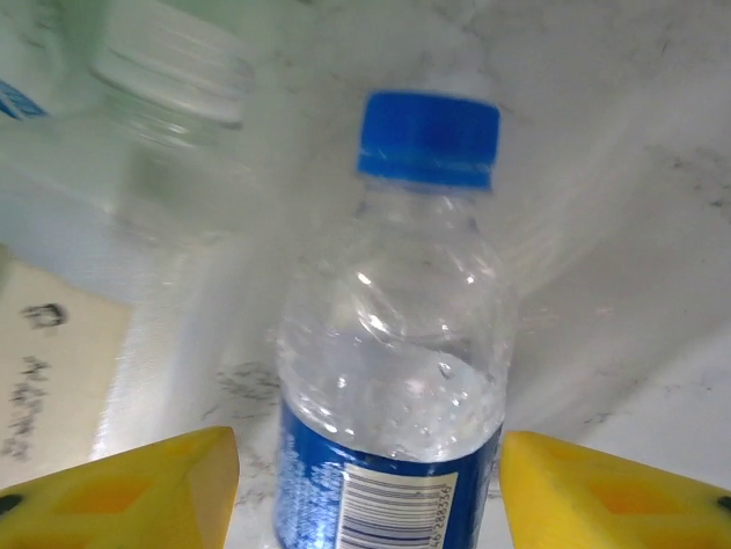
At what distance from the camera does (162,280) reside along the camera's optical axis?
0.15 m

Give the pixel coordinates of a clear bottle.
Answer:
(396,379)

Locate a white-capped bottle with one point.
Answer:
(170, 78)

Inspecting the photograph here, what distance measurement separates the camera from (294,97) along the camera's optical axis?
0.13 metres

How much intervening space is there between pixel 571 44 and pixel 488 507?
149mm

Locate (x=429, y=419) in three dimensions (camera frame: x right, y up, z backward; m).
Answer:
(0.013, -0.030, -0.093)

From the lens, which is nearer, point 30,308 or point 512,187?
point 30,308

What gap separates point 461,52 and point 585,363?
0.10 metres

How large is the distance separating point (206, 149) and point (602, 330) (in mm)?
130

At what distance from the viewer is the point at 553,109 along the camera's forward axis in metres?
0.12

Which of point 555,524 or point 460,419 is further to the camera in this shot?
point 460,419

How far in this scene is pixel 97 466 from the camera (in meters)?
0.07

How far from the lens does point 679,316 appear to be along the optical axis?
13.1 cm

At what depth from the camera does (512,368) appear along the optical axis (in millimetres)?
143

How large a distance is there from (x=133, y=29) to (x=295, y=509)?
0.350ft

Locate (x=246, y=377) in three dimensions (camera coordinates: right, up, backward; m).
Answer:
(-0.041, -0.036, -0.158)

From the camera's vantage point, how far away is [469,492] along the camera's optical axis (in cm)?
9.7

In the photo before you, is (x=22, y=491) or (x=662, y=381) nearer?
(x=22, y=491)

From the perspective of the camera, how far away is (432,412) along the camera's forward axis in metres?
0.09
